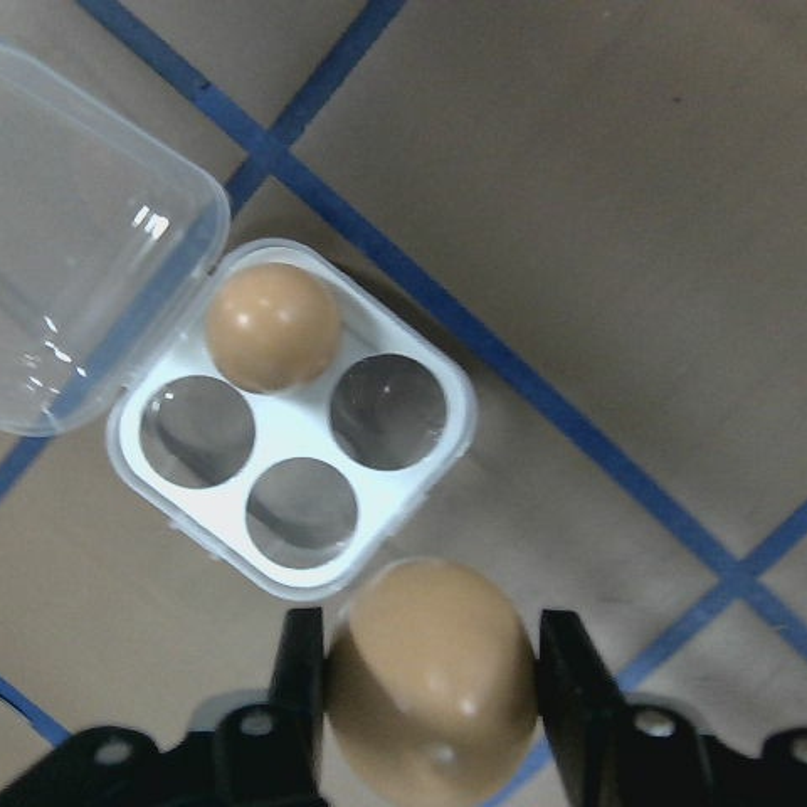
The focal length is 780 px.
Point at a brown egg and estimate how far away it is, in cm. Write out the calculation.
Location: (273, 315)
Edge pixels: (207, 346), (336, 307)
Apparent size = √((336 - 207)² + (346 - 307)²) = 135 px
True size ≈ 4.1 cm
Distance from the camera = focal length · true size / apparent size = 780 · 4.1 / 135 = 23.7 cm
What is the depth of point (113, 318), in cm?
28.9
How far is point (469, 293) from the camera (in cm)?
28.0
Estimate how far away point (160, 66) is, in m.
0.27
